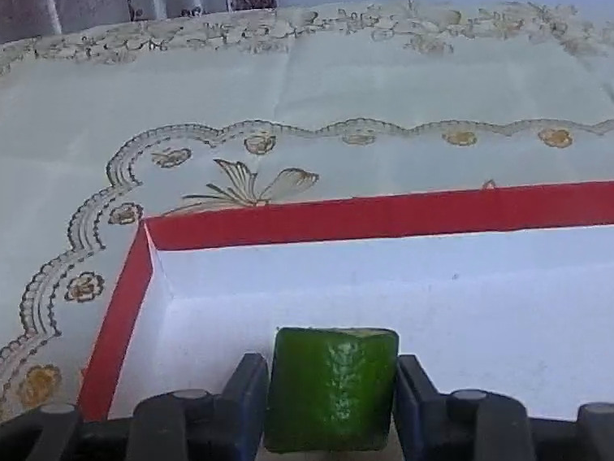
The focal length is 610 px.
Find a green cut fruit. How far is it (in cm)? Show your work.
Location: (333, 378)
Opposite edges: (329, 449), (333, 329)
Size in pixels = √((333 − 329)² + (449 − 329)²) = 120 px
True size ≈ 2.8 cm
Distance = focal length × true size ÷ size in pixels = 610 × 2.8 ÷ 120 = 14.2 cm
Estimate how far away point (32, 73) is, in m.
0.433
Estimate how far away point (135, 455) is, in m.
0.079
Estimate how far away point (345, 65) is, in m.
0.393
